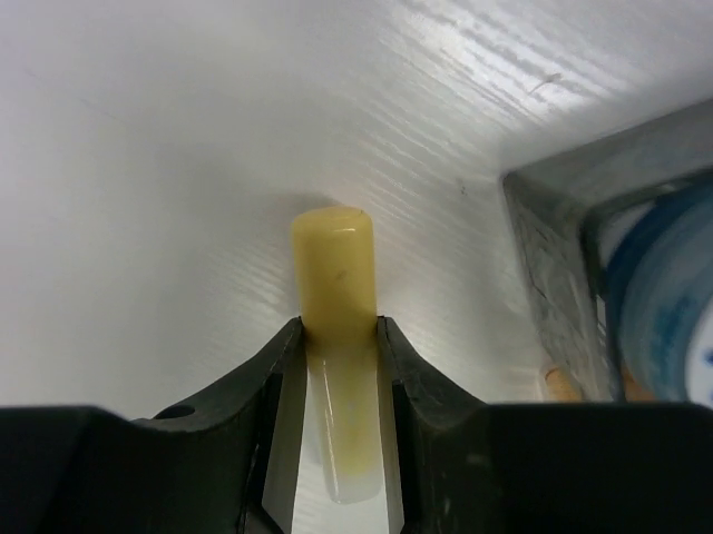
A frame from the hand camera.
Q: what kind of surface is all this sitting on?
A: It's a pale, whitish flat surface, likely a tabletop.
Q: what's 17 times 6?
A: 17 times 6 is 102.
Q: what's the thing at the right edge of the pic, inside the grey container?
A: It's a round blue and white object that looks like a roll of tape.
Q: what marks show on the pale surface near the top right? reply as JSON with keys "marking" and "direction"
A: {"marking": "fine streaks", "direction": "diagonal"}
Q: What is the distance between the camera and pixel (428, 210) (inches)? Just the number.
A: 5.8
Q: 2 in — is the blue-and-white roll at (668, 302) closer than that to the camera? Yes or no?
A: no
